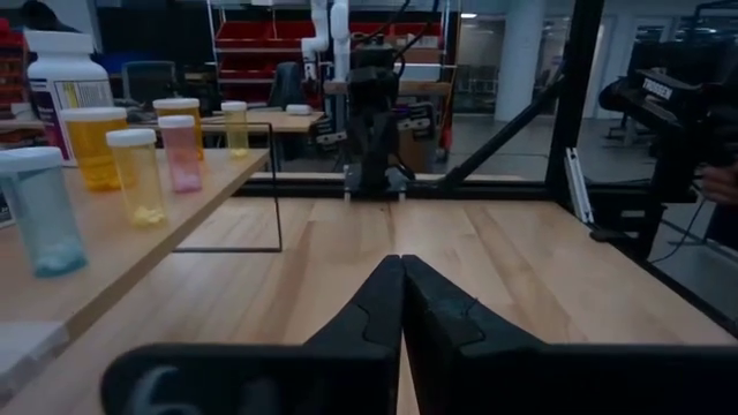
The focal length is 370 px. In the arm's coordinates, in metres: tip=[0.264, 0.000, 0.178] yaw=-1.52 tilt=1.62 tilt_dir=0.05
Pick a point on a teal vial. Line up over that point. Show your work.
Teal vial: at (42, 213)
Where the gripper would land: below the picture
Error right in the picture ≈ -0.172 m
Error up in the picture ≈ 0.074 m
Picture right, in the arm's axes = (cos(yaw), sin(yaw)) = (cos(-1.52), sin(-1.52)) = (0.051, -0.999)
Picture up, in the arm's axes = (-sin(yaw), cos(yaw)) = (0.999, 0.051)
Move = error right × picture right + error up × picture up = -0.172 × (0.051, -0.999) + 0.074 × (0.999, 0.051) = (0.065, 0.176) m
Target = tip + move = (0.264, 0.000) + (0.065, 0.176) = (0.329, 0.176) m
Length of the move = √(0.065² + 0.176²) = 0.188 m
Lined up before moving (within 0.02 m)? 0.188 ≥ 0.02, so no
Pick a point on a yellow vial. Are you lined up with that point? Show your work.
Yellow vial: at (136, 174)
Where the gripper would land: below the picture
Error right in the picture ≈ -0.159 m
Error up in the picture ≈ 0.132 m
Picture right, in the arm's axes = (cos(yaw), sin(yaw)) = (cos(-1.52), sin(-1.52)) = (0.051, -0.999)
Picture up, in the arm's axes = (-sin(yaw), cos(yaw)) = (0.999, 0.051)
Move = error right × picture right + error up × picture up = -0.159 × (0.051, -0.999) + 0.132 × (0.999, 0.051) = (0.124, 0.166) m
Target = tip + move = (0.264, 0.000) + (0.124, 0.166) = (0.388, 0.166) m
Length of the move = √(0.124² + 0.166²) = 0.207 m
Lined up (within 0.02 m)? 0.207 ≥ 0.02, so no
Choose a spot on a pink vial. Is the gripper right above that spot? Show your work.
Pink vial: at (179, 150)
Where the gripper would land: below the picture
Error right in the picture ≈ -0.169 m
Error up in the picture ≈ 0.207 m
Picture right, in the arm's axes = (cos(yaw), sin(yaw)) = (cos(-1.52), sin(-1.52)) = (0.051, -0.999)
Picture up, in the arm's axes = (-sin(yaw), cos(yaw)) = (0.999, 0.051)
Move = error right × picture right + error up × picture up = -0.169 × (0.051, -0.999) + 0.207 × (0.999, 0.051) = (0.198, 0.179) m
Target = tip + move = (0.264, 0.000) + (0.198, 0.179) = (0.462, 0.179) m
Length of the move = √(0.198² + 0.179²) = 0.267 m
Lined up (within 0.02 m)? 0.267 ≥ 0.02, so no
